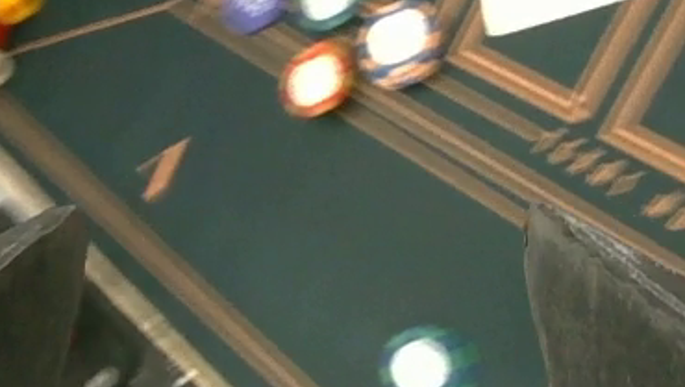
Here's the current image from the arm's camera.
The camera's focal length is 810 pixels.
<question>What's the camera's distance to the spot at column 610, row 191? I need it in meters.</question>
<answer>0.386 meters</answer>
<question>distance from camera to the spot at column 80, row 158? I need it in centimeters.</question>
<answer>59.3 centimeters</answer>
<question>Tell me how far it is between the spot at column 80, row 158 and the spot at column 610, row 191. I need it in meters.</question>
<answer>0.383 meters</answer>
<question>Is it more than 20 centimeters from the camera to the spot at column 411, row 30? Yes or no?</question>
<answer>yes</answer>
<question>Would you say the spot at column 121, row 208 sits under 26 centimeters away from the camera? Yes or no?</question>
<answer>no</answer>
